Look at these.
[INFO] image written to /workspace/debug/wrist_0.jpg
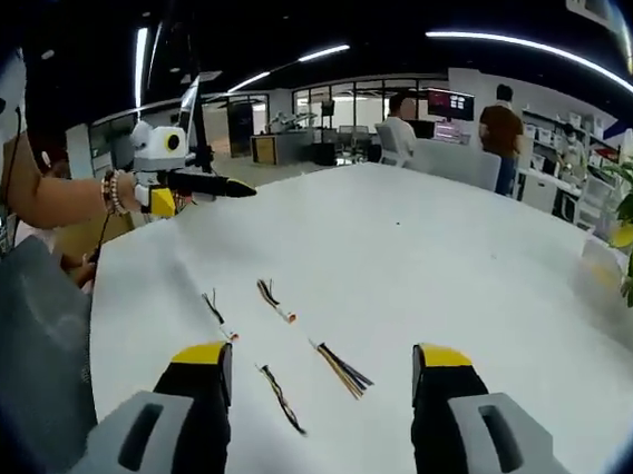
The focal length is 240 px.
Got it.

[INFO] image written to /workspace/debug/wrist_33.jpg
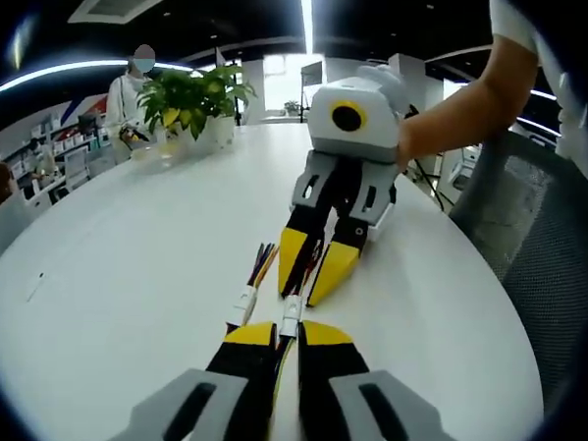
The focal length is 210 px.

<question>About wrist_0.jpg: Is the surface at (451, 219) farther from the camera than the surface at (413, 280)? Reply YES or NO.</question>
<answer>YES</answer>
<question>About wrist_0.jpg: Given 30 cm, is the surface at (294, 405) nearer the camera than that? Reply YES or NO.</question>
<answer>YES</answer>
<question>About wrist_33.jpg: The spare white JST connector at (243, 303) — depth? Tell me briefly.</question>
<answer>About 13.3 cm from the camera.</answer>
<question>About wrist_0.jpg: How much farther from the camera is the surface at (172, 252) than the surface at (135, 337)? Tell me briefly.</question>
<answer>18.9 cm.</answer>
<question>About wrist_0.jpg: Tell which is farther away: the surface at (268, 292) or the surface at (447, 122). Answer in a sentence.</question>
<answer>The surface at (447, 122) is further away.</answer>
